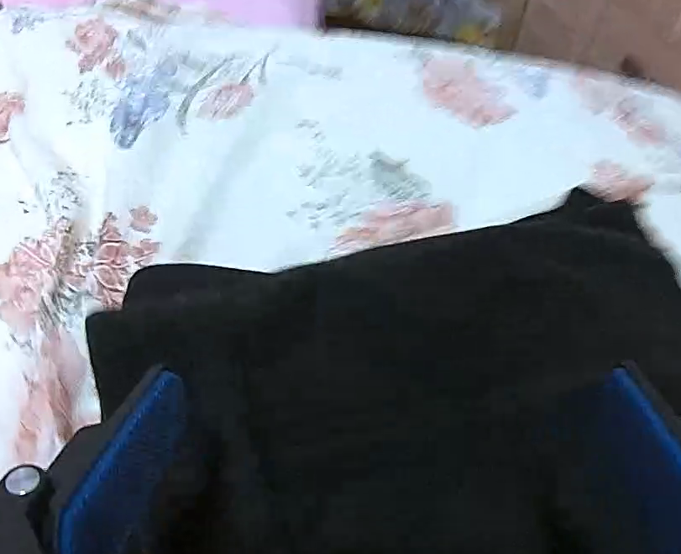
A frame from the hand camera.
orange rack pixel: Not in this picture.
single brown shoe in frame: No.
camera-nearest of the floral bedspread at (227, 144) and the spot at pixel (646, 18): The floral bedspread at (227, 144).
